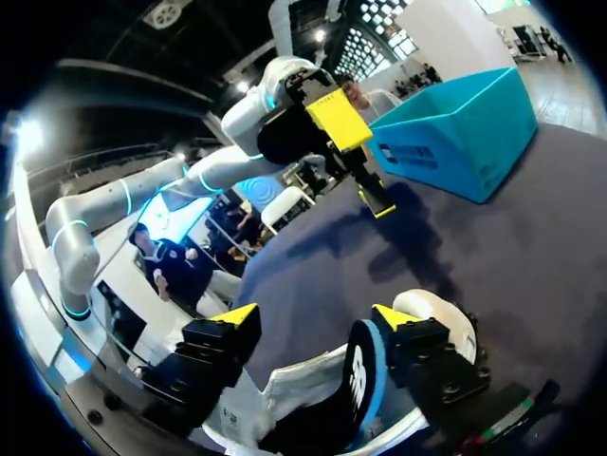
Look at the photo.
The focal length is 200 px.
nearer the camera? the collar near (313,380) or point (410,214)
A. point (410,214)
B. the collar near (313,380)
B
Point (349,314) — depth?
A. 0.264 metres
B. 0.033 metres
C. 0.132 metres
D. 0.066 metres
A
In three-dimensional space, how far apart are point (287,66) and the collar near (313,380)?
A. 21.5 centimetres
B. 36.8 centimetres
B
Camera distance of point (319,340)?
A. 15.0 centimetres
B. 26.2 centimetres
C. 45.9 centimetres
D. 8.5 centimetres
B
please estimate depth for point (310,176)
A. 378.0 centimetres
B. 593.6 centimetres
A
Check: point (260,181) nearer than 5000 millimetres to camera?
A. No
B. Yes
B
